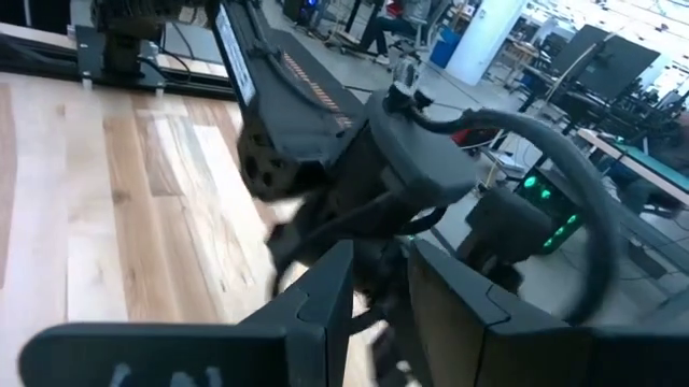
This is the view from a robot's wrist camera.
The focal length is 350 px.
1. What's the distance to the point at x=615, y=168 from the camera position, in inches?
112.5 inches.
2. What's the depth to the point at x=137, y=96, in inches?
24.7 inches.
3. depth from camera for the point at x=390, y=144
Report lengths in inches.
7.2 inches.
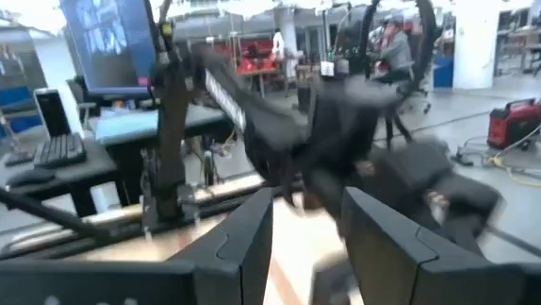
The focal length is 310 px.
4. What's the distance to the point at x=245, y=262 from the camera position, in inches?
2.5 inches.
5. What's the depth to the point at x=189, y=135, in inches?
45.7 inches.
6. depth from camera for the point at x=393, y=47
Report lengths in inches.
196.8 inches.
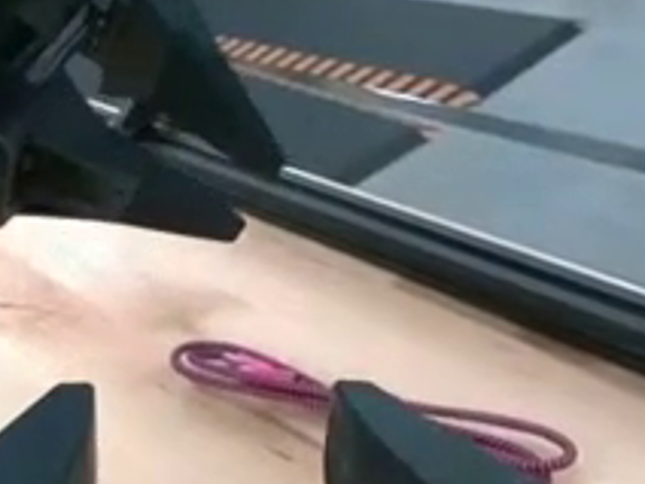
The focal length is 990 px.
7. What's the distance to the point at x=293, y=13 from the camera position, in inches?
128.3 inches.
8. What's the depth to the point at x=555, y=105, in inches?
97.1 inches.
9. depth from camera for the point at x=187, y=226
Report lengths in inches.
12.0 inches.
